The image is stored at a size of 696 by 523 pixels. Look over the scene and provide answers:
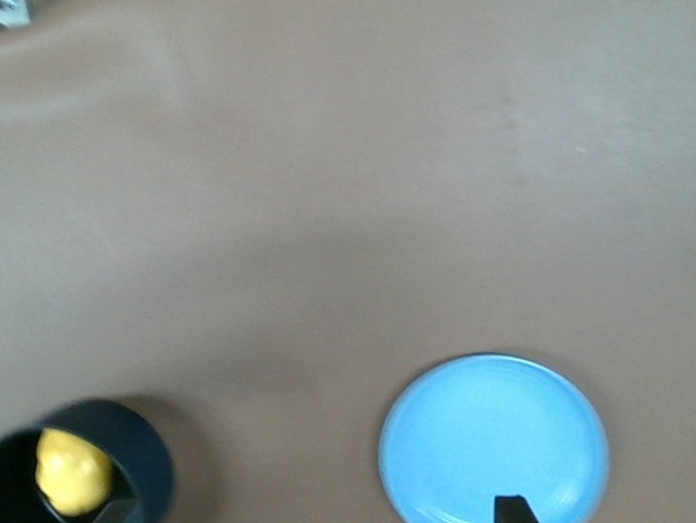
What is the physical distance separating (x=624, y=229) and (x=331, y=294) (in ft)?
0.878

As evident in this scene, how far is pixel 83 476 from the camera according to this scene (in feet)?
1.786

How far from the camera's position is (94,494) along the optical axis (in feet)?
1.823

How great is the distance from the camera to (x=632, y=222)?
51.4 cm

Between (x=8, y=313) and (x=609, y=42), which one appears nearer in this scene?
(x=609, y=42)

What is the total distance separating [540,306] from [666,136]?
0.586 ft

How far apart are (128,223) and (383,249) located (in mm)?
247

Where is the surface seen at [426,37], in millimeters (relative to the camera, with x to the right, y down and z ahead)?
(68, -192, 519)

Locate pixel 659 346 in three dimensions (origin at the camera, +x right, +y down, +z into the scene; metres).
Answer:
(0.280, 0.077, 0.523)

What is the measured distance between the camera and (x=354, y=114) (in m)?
0.535

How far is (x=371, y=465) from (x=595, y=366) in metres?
0.232

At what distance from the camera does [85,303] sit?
1.953ft

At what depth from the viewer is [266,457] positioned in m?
0.590

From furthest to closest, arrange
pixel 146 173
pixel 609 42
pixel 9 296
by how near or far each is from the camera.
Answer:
pixel 9 296 > pixel 146 173 > pixel 609 42

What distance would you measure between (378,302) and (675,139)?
291 millimetres

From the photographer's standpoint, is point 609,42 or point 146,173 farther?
point 146,173

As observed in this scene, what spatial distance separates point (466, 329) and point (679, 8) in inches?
12.62

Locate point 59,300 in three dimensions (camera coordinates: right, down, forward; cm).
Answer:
(-29.0, 4.0, 59.9)

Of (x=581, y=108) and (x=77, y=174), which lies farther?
(x=77, y=174)

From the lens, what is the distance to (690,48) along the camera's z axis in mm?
490

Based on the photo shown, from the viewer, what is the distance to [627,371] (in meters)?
0.530

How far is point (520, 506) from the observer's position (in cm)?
13.5

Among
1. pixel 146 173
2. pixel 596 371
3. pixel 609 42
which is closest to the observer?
pixel 609 42
